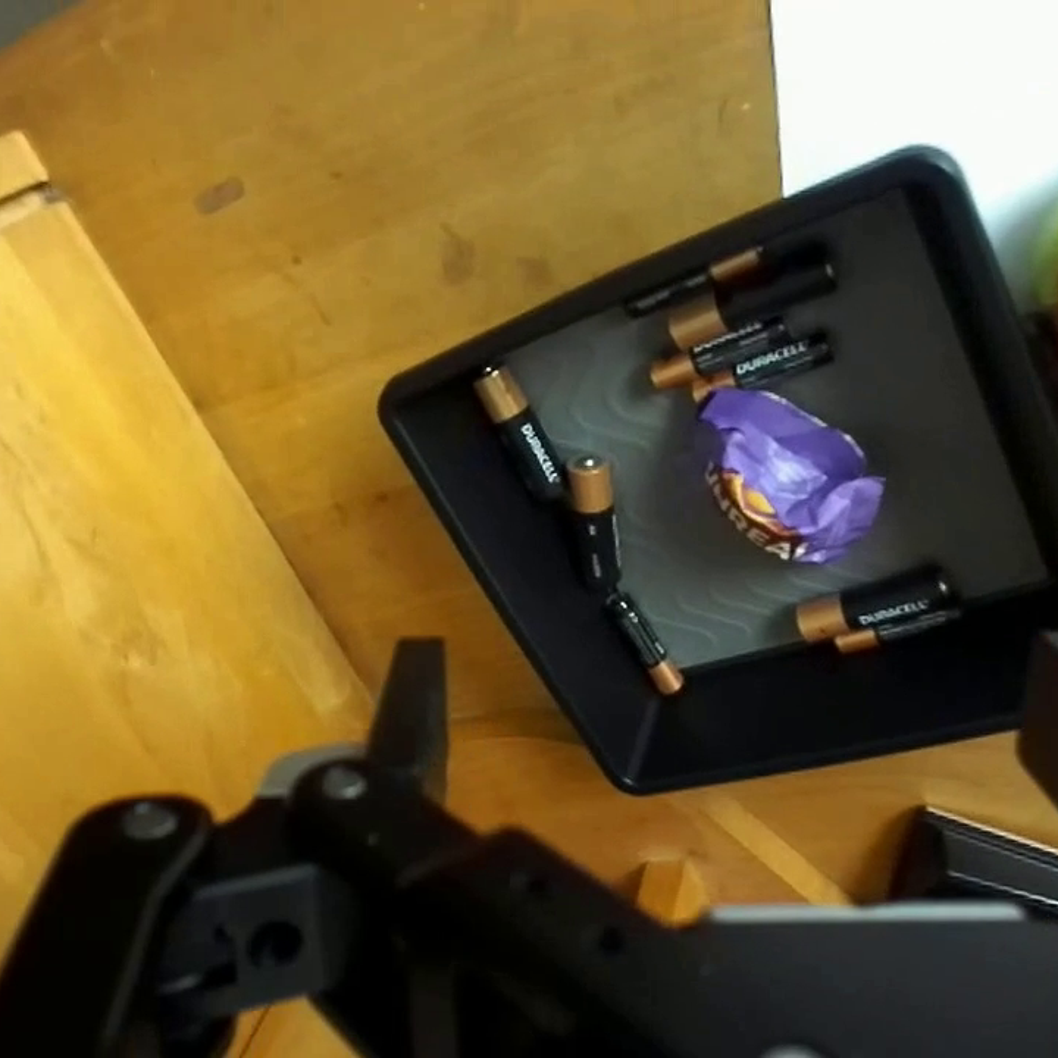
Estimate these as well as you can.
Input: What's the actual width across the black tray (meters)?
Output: 0.170
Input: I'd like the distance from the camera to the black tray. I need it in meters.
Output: 0.365
